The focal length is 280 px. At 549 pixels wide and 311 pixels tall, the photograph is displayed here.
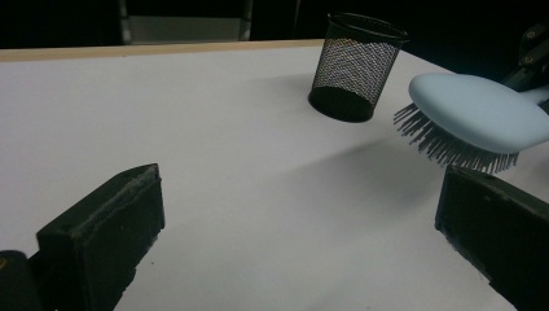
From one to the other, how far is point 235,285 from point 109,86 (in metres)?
0.251

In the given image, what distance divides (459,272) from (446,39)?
1148mm

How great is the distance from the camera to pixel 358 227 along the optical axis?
0.203 metres

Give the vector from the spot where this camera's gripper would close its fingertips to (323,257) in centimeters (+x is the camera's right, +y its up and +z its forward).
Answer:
(2.1, -5.7, 6.4)

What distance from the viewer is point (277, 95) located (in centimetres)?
35.0

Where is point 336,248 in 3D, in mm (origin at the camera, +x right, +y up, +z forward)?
(41, -61, 185)

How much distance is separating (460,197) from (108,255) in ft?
0.299

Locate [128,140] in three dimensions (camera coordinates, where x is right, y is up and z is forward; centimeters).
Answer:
(-12.1, 1.2, 23.2)

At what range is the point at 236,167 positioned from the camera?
23.0 centimetres

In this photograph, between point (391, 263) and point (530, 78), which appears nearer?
point (391, 263)

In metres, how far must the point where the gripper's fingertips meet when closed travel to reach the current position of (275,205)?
0.097

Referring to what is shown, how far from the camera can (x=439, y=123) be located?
0.169 meters

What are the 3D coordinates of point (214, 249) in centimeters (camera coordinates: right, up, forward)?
(-3.6, -5.6, 16.8)

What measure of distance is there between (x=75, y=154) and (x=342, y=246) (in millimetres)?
204

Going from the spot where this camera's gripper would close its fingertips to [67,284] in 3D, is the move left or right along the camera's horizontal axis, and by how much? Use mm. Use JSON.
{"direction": "left", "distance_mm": 50}

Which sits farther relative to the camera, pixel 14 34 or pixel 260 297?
pixel 14 34

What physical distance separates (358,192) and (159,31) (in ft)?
5.440

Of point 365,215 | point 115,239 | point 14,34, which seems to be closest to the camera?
point 115,239

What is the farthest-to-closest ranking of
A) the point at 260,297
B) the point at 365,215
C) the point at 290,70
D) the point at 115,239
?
1. the point at 290,70
2. the point at 365,215
3. the point at 260,297
4. the point at 115,239

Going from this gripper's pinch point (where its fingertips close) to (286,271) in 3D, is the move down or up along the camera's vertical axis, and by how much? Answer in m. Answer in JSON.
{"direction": "down", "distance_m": 0.061}

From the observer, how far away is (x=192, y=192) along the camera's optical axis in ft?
0.659

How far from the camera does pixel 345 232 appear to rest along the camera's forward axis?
0.197 metres

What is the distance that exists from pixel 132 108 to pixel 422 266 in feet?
0.909

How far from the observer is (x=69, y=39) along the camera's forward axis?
111.8cm

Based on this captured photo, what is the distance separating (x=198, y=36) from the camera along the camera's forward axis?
1.706m

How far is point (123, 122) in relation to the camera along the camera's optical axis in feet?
0.818

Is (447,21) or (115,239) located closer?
(115,239)
